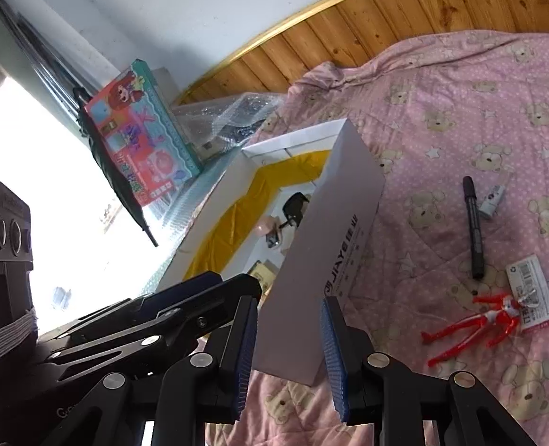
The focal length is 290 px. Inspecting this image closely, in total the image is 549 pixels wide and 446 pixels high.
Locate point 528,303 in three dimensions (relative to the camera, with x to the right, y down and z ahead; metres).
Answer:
(0.223, 0.070, 0.175)

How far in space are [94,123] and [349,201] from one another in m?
1.027

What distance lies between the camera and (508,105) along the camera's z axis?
0.320m

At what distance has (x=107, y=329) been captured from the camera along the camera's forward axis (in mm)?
143

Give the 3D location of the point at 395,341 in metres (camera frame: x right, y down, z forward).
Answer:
(0.123, 0.120, 0.260)

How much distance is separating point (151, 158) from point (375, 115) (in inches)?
30.81

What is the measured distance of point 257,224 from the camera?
524mm

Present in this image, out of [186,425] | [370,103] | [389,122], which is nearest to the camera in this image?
[186,425]

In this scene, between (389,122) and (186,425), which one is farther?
(389,122)

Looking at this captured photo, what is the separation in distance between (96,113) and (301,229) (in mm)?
1027

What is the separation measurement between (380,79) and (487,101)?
0.265m

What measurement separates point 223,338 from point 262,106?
0.824m

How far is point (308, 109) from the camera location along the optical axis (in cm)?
68.7

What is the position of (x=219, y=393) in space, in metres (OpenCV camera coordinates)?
(-0.016, 0.047, 0.070)

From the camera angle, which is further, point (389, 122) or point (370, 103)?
point (370, 103)

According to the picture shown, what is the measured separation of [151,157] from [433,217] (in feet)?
3.087

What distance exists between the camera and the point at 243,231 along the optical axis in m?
0.506

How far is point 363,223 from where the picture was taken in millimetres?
359

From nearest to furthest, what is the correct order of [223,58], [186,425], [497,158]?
[186,425]
[497,158]
[223,58]

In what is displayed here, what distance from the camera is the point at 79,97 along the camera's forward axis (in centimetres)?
94.6

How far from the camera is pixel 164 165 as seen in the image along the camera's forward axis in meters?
0.983

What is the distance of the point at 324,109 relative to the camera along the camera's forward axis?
25.40 inches
